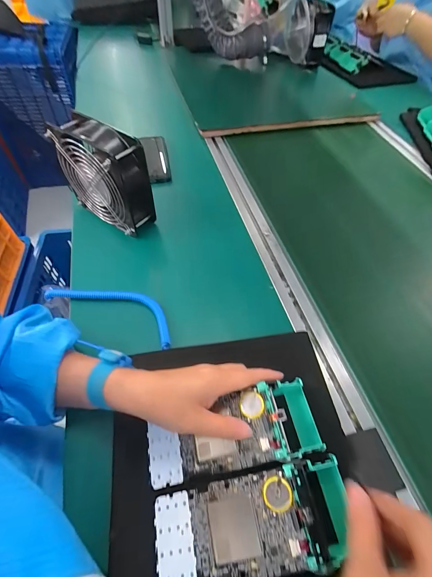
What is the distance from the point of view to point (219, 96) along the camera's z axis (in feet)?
3.736

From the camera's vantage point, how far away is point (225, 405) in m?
0.291

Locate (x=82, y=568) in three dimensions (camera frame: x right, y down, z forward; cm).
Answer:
(-8.7, 18.2, 18.2)

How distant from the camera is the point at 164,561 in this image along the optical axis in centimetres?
24.1

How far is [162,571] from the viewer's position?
9.37 inches

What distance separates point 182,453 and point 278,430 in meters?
0.099

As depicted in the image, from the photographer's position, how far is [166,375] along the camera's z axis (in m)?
0.274

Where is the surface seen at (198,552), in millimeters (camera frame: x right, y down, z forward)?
(-15, 225, 238)

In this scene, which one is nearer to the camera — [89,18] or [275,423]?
[275,423]

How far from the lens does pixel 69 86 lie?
1357 mm

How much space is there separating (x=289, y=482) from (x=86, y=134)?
470mm

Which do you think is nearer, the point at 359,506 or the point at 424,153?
the point at 359,506

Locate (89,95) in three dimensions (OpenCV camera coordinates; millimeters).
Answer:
(-512, -781, 1136)

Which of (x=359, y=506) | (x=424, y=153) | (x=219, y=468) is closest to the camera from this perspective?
(x=359, y=506)

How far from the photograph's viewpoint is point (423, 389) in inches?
27.26

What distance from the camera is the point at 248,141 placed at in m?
0.692

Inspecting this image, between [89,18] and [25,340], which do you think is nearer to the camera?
[25,340]

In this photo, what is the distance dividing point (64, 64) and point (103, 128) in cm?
129.1

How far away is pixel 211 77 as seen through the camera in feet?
3.365

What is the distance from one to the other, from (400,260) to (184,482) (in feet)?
2.448

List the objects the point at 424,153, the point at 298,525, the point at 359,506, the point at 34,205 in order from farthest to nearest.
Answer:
1. the point at 34,205
2. the point at 424,153
3. the point at 298,525
4. the point at 359,506

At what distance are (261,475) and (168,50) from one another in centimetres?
128.5

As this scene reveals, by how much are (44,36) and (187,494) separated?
5.984 ft
